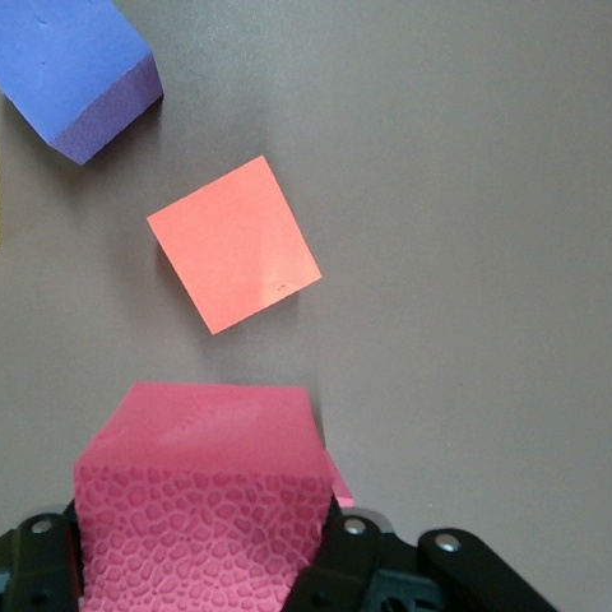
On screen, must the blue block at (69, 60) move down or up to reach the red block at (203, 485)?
down
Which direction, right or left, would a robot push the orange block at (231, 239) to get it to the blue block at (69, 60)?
left
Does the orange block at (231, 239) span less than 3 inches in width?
Yes.
